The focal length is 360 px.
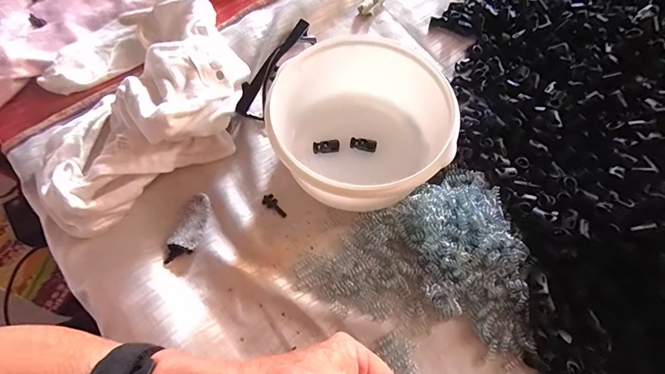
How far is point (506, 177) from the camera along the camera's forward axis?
326 mm

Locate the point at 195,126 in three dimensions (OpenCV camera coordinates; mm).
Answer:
(-125, -55, 326)

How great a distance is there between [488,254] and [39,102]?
50.0cm

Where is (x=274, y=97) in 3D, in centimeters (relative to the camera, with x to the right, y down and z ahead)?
(-5.0, -7.6, 30.4)

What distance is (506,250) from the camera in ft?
1.017

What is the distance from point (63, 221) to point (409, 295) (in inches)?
12.48

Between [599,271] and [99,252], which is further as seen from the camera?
[99,252]

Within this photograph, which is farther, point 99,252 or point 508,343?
point 99,252

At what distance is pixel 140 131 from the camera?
1.056 ft

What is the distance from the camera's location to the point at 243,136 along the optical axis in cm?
37.0

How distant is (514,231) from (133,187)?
346 mm

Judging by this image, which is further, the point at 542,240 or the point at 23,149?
the point at 23,149

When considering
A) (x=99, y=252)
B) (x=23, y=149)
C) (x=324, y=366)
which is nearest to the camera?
(x=324, y=366)

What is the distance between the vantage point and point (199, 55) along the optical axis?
1.115 ft

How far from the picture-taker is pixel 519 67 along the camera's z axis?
38.6 cm

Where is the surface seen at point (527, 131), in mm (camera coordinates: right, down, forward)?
(193, -54, 352)

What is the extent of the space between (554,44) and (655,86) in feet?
0.331

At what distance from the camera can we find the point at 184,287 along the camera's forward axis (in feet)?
1.023

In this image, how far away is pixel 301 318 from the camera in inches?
12.03

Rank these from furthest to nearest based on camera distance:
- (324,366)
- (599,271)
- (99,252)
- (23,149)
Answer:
1. (23,149)
2. (99,252)
3. (599,271)
4. (324,366)

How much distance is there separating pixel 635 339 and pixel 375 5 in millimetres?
430

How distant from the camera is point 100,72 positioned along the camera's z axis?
1.347 ft

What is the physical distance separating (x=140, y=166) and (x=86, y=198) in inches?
2.03
